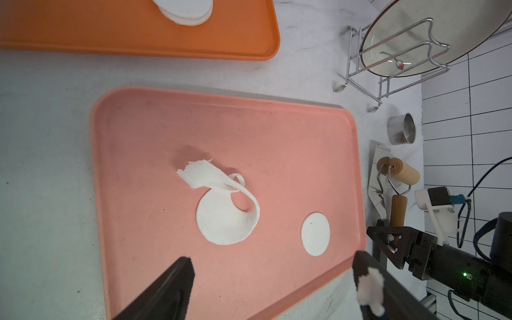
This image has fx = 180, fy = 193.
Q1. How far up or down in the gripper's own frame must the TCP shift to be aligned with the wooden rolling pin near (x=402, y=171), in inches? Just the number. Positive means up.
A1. -4.3

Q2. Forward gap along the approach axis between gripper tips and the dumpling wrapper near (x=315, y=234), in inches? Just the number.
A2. 5.8

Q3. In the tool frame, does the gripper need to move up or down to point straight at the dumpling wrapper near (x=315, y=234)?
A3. down

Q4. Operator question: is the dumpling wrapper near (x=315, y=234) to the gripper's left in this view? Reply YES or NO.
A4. NO

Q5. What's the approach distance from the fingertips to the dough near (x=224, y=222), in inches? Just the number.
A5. 3.8

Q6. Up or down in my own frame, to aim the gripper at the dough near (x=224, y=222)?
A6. down

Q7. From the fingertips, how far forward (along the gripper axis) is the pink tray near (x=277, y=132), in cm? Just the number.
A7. 19.3

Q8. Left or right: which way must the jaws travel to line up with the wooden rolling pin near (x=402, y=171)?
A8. right

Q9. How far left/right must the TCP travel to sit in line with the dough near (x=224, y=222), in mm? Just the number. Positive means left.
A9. 44

